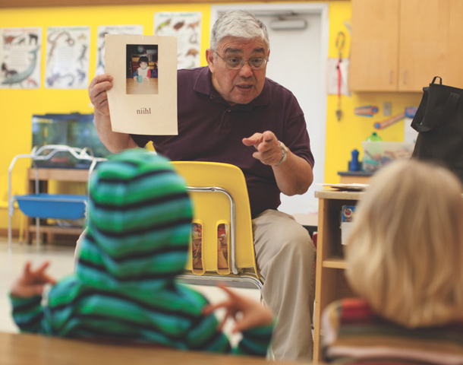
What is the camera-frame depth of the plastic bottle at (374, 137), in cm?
508.2
